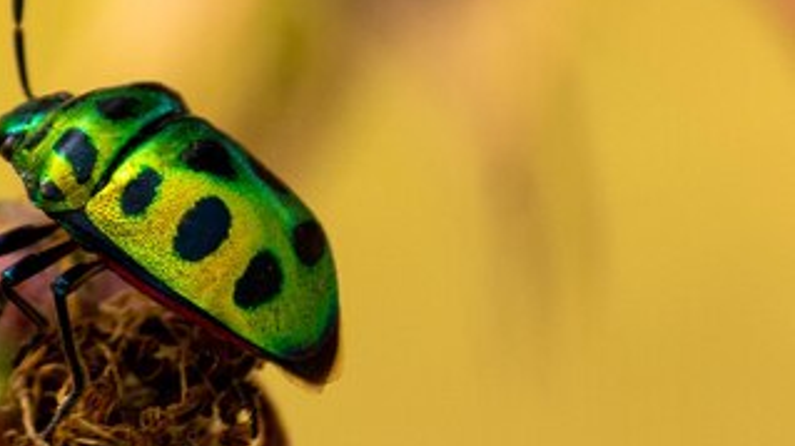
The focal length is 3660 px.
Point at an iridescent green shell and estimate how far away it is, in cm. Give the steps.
Pixel: (183, 215)
Opposite edges: (26, 103), (337, 330)
Span in the image = √((337 - 26)² + (330 - 103)²) = 385 px
Real span ≈ 1.2 cm
Depth = focal length · real span / span in the image = 3660 · 1.2 / 385 = 11.4 cm
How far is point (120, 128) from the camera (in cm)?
11.9
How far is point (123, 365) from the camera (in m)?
0.12
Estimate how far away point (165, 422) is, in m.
0.12
